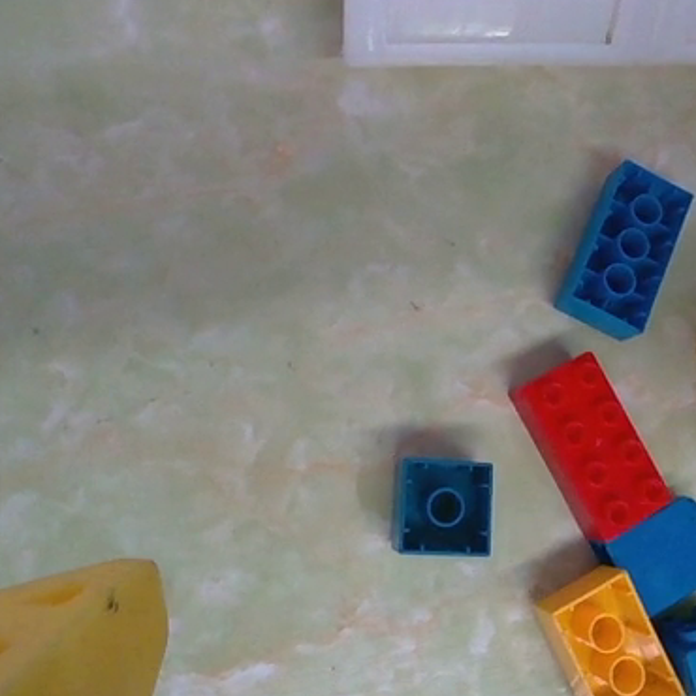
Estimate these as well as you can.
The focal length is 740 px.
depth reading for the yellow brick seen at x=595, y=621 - 10 in.
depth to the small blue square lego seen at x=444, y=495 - 10 in.
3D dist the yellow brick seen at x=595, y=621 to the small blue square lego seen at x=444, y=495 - 3 in.
